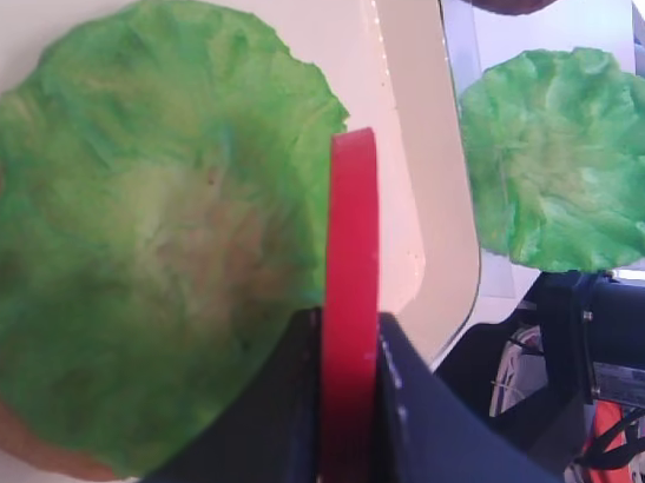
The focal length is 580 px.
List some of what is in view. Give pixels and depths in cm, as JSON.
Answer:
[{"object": "slice", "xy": [351, 240], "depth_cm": 8.9}, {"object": "lettuce", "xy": [138, 240], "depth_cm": 13.4}]

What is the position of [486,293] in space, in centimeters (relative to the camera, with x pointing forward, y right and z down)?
(29.9, 8.5, 2.7)

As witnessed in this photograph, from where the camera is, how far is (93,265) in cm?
12.7

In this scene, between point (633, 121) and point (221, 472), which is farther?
point (633, 121)

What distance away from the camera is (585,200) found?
29.0 cm

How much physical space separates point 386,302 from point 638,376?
0.990 feet

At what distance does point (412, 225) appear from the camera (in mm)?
268

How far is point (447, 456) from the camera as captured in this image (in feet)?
0.229

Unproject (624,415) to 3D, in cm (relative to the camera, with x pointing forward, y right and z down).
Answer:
(49.8, 25.6, 14.7)

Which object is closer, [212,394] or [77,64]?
[77,64]

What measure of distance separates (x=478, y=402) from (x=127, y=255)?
1.047 metres

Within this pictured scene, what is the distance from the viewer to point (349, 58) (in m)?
0.222

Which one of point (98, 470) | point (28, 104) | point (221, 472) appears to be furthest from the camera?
point (98, 470)

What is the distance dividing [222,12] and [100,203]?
0.188 ft

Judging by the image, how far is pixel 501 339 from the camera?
115.1cm

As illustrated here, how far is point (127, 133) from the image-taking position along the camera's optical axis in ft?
0.427

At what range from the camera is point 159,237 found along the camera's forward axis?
138 millimetres

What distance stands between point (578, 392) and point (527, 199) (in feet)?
0.826
